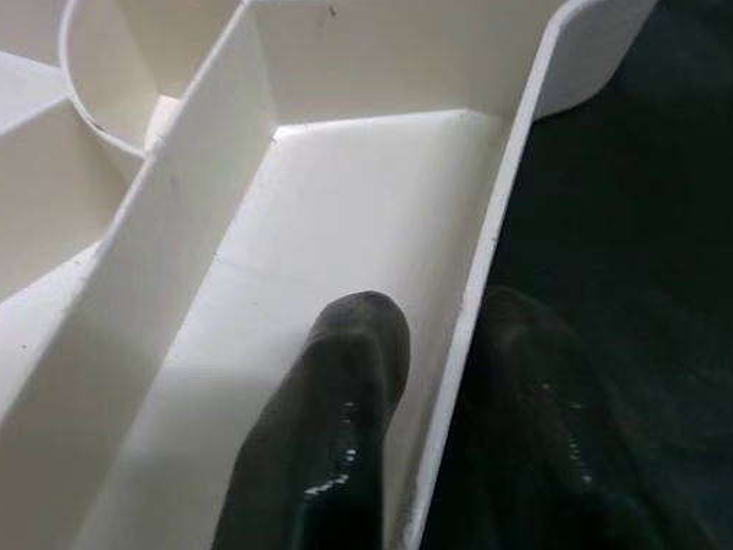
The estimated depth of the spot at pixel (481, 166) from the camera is 13 cm.
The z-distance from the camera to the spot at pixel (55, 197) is 13 cm.
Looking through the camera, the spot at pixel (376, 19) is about 13 cm away.
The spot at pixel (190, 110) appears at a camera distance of 12 cm.
